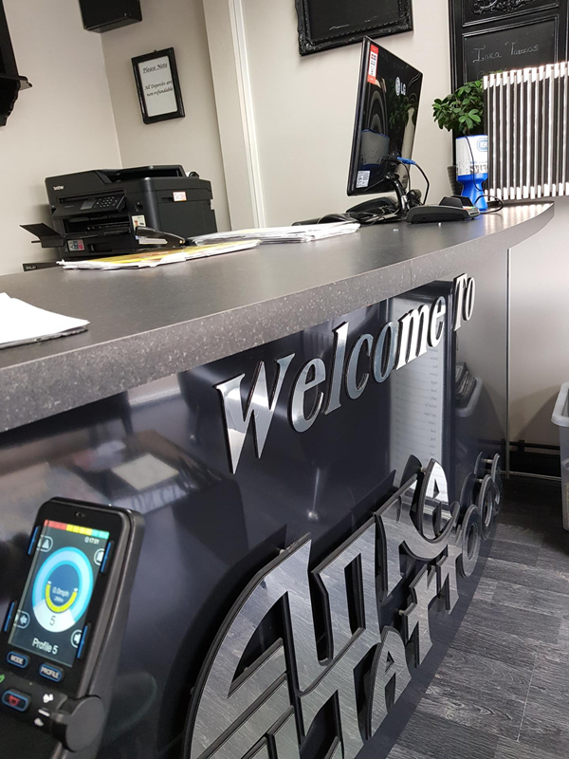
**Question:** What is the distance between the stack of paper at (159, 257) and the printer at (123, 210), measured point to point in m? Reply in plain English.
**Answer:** Straight line: 1.05 metres.

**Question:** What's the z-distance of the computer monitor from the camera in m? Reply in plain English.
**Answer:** The camera is 1.81 metres from the computer monitor.

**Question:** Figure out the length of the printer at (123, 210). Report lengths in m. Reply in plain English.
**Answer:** It's about 0.55 metres long.

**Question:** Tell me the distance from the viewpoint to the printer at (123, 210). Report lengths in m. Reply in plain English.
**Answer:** I'd estimate 2.28 metres.

